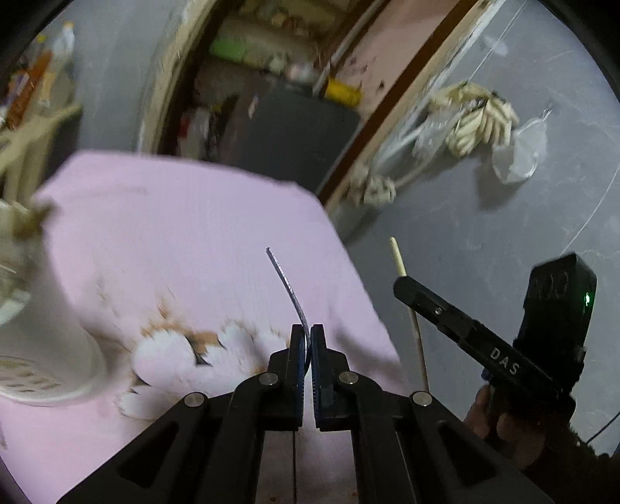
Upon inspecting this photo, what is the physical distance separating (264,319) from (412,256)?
660mm

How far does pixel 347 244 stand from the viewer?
3.388 ft

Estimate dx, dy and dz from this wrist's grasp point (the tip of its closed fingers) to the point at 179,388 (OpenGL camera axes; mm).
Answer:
(-94, -53, -12)

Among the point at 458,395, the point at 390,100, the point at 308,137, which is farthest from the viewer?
the point at 308,137

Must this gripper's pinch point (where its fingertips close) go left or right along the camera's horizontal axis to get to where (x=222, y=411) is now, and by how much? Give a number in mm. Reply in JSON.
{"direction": "left", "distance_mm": 27}

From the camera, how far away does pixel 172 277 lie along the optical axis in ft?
0.654

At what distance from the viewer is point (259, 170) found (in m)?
1.065

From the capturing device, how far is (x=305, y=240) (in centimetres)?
34.2

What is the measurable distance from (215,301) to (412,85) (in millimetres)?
870

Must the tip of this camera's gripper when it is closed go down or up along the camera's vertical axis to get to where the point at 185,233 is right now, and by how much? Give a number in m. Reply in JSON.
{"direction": "up", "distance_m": 0.075}

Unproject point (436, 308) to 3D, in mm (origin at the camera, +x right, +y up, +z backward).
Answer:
(89, -26, -145)

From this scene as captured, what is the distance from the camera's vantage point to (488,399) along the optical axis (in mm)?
123

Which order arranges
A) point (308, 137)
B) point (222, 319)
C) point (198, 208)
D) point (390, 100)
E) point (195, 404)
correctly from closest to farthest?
point (195, 404) → point (222, 319) → point (198, 208) → point (390, 100) → point (308, 137)

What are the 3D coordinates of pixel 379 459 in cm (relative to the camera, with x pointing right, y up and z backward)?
(1.8, -4.6, -4.3)

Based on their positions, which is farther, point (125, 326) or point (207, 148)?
point (207, 148)

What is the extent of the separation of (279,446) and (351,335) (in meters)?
0.156

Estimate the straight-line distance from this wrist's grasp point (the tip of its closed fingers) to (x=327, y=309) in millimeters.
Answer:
150

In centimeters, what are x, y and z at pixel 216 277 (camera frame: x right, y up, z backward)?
(-9.0, -0.8, -22.7)

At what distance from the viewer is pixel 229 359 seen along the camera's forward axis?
17.9 centimetres

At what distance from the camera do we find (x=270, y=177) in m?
1.120

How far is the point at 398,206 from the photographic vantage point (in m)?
0.805

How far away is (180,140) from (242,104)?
0.501m

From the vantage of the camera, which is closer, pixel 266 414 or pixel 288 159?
pixel 266 414

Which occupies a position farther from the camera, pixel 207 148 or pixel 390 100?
pixel 207 148

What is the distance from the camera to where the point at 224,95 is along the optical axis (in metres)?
1.327

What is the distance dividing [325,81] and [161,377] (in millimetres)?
1415

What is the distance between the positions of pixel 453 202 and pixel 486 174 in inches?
5.68
